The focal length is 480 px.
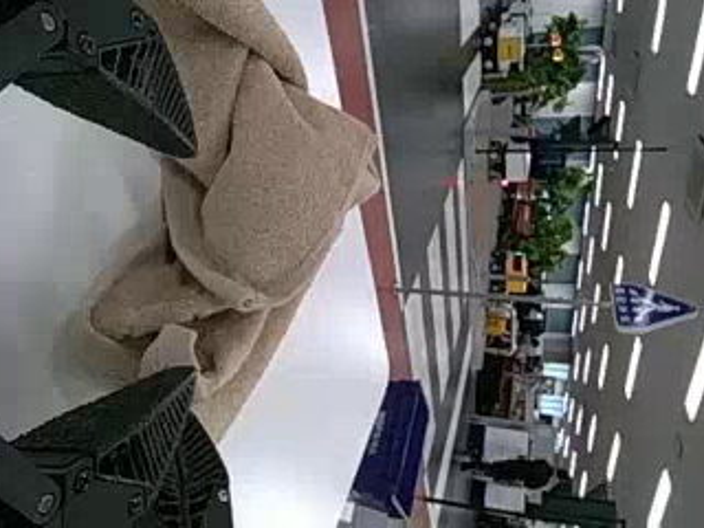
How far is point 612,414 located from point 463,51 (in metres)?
6.22

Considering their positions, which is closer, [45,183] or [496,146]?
[45,183]

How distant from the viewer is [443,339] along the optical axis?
5.58 m

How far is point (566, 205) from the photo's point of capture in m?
10.98

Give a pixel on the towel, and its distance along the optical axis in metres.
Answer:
[280,183], 0.280 metres

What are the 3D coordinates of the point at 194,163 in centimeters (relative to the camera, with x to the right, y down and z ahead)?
(-9.0, -5.8, 27.9)

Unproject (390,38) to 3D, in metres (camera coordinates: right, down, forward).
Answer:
(0.276, -1.599, 3.347)

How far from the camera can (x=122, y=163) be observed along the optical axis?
0.888 ft

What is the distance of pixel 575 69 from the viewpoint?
821.9 centimetres

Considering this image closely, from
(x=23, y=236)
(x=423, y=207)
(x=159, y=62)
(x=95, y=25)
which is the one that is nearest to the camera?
(x=95, y=25)

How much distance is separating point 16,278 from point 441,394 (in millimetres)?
5755

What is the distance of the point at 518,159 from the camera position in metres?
7.90

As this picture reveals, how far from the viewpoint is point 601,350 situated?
8474 mm

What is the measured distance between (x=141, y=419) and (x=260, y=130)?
176 millimetres

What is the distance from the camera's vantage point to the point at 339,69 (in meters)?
2.54

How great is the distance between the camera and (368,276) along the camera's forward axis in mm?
659

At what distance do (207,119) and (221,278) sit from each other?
0.295 feet

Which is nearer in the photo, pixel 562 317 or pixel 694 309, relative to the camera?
pixel 694 309
